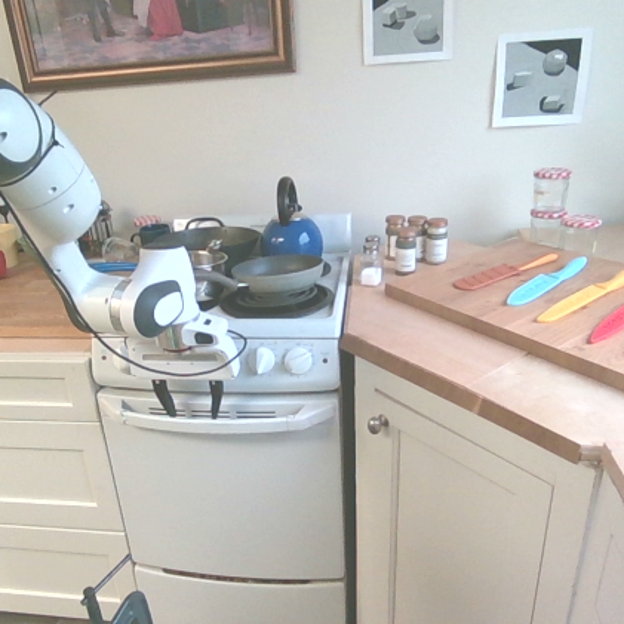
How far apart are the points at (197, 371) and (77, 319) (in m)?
0.233
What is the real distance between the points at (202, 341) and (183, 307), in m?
0.082
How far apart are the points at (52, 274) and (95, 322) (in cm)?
10.0
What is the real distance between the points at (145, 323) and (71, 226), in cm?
20.7
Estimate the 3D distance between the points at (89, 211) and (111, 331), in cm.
24.5
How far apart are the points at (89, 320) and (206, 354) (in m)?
0.215
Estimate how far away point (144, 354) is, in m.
1.056
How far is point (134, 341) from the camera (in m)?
1.047
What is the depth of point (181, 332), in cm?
98.9
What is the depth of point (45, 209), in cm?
70.4
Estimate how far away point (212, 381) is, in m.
1.055
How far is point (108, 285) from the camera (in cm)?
90.9
